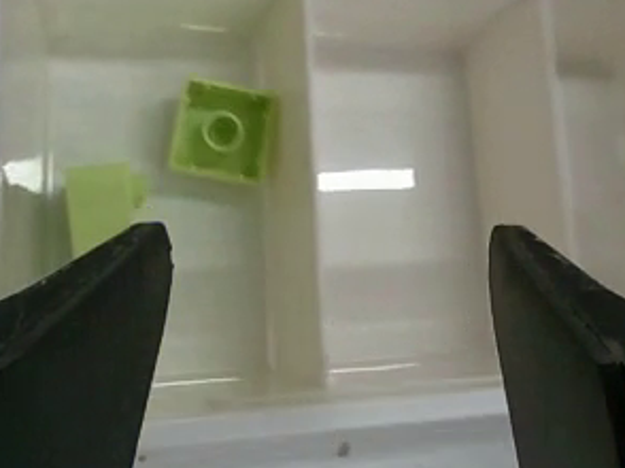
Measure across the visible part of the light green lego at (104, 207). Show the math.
Real size ≈ 2.2 cm
Opposite edges: (67, 212), (141, 204)
Size in the image = √((141 - 67)² + (212 - 204)²) = 74 px
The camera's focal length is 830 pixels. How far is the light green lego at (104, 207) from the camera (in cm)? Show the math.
Distance = focal length × real size / size in the image = 830 × 2.2 / 74 = 24.7 cm
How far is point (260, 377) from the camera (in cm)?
29.4
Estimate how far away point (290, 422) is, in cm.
20.2
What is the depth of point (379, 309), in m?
0.31
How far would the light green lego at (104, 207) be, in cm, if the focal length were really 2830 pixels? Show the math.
Distance = focal length × real size / size in the image = 2830 × 2.2 / 74 = 84.1 cm
